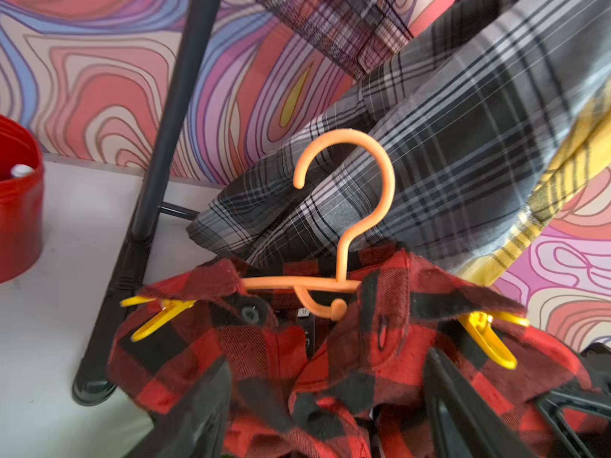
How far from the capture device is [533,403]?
0.520 feet

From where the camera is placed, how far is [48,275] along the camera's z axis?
34.3 centimetres

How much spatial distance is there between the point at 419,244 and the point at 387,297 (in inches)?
2.27

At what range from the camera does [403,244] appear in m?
0.185

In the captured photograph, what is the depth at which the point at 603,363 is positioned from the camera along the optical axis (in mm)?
177

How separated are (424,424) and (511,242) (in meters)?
0.157

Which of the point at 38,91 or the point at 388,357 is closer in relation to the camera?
the point at 388,357

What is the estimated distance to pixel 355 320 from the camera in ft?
0.488

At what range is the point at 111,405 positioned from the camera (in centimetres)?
30.2

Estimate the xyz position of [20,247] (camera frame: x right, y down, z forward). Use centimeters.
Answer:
(-31.9, 2.0, 30.3)

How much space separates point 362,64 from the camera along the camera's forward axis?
1.753 feet

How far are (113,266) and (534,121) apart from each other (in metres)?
0.492

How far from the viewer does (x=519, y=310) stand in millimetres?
127

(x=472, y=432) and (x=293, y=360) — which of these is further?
(x=293, y=360)

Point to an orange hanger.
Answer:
(345, 237)

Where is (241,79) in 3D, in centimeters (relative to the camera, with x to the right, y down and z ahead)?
(-12.2, -27.3, 50.1)

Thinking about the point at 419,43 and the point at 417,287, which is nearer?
the point at 417,287

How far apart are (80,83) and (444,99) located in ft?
1.713
